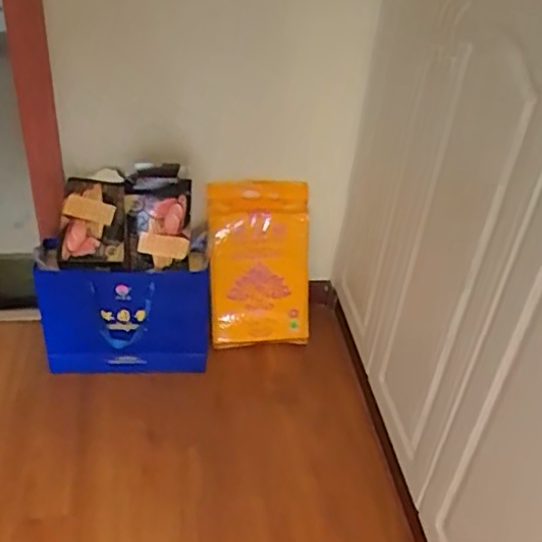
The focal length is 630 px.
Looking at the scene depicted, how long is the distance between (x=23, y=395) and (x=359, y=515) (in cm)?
77.1

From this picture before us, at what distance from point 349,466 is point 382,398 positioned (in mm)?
162

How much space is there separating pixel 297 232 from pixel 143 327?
41.5cm

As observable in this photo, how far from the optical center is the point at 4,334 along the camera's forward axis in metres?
1.523

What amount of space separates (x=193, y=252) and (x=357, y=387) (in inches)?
18.43

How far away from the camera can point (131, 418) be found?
1.360 meters

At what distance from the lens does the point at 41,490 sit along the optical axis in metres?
1.221

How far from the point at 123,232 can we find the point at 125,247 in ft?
0.098

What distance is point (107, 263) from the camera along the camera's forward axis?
4.095 feet

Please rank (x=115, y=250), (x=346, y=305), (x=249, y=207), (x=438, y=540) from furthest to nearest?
1. (x=346, y=305)
2. (x=249, y=207)
3. (x=115, y=250)
4. (x=438, y=540)

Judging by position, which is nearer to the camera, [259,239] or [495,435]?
[495,435]

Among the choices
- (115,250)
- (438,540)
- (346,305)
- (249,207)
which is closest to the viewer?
(438,540)

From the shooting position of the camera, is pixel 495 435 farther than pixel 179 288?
No

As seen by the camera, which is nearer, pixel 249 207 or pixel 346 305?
pixel 249 207

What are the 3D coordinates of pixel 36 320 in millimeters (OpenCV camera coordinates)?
(-570, 120, 1526)

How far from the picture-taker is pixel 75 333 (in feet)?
4.583

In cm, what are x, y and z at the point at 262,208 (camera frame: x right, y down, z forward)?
(-2.0, -14.3, 144.1)

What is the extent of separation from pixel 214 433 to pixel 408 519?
1.415 feet

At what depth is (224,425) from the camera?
4.546ft

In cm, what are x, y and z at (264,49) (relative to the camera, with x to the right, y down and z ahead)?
(-1.2, -39.3, 111.5)

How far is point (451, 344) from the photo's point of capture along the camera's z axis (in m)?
1.446

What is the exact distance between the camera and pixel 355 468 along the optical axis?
1.278m

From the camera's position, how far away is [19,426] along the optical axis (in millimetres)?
1347
